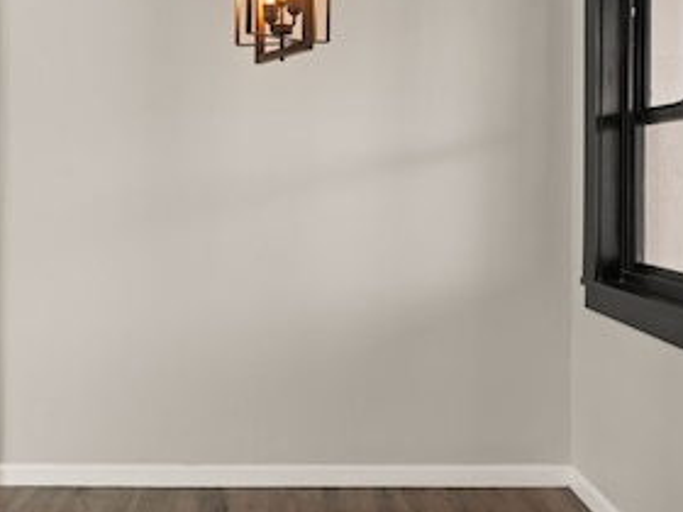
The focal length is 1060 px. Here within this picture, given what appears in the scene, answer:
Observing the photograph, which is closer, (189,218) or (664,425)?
(664,425)

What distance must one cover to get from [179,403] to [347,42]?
175 cm

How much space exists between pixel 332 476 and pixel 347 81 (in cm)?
173

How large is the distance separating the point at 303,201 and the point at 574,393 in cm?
144

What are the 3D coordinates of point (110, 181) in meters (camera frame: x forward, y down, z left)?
(4.57, -0.33, 1.01)

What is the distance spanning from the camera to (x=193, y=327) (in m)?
4.63

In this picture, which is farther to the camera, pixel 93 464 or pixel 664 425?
pixel 93 464

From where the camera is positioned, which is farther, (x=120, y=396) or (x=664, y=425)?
(x=120, y=396)

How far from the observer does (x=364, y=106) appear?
460 centimetres

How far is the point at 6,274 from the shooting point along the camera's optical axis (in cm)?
458

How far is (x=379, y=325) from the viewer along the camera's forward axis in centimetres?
467

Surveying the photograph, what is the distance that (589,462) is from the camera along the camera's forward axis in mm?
4522

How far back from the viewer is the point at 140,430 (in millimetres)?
4656

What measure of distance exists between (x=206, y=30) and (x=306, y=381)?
5.25 feet

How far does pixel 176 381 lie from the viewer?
15.3 ft

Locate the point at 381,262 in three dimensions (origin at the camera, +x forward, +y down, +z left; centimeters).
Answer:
(465, 2, -17)

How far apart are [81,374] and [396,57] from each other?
1.96m

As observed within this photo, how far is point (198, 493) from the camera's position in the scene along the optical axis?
15.0 ft

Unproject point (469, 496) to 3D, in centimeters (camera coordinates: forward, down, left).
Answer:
(461, 101, -54)

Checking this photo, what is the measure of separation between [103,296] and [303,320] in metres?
0.88

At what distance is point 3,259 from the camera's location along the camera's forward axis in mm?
4577
